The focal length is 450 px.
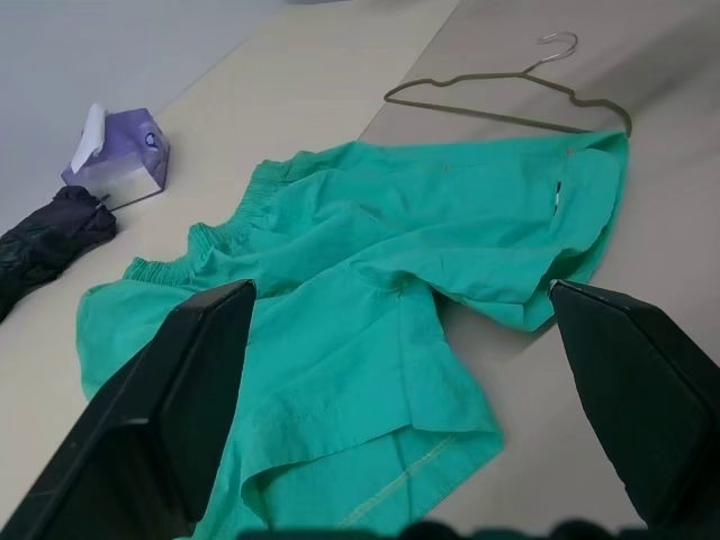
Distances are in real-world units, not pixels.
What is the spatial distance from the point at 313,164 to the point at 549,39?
1.083ft

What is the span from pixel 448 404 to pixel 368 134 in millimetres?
344

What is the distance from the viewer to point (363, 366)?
279 millimetres

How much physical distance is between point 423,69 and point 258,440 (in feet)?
1.617

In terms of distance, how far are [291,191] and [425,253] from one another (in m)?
0.158

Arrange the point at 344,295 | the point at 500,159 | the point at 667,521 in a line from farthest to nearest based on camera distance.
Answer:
the point at 500,159, the point at 344,295, the point at 667,521

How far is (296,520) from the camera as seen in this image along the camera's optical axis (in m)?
0.231

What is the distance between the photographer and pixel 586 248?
29.0 cm

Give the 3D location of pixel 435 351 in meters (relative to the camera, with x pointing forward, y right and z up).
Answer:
(0.265, 0.046, -0.047)

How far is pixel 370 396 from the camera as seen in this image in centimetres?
26.3

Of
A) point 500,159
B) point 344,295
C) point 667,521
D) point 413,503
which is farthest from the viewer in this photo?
point 500,159

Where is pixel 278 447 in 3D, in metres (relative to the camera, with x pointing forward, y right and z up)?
(0.249, -0.045, -0.098)

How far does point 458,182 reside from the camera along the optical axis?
0.387 m

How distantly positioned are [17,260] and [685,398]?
0.552 m

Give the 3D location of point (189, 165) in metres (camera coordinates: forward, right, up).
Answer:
(0.562, -0.215, 0.137)

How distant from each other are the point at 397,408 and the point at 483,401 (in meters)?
0.048

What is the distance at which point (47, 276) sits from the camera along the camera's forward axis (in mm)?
469

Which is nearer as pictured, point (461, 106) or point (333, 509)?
point (333, 509)

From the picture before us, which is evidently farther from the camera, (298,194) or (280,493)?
(298,194)

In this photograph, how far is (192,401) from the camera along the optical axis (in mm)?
68

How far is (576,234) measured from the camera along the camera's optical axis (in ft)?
0.987

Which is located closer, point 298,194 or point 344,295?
point 344,295

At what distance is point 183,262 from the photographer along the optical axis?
0.399 meters
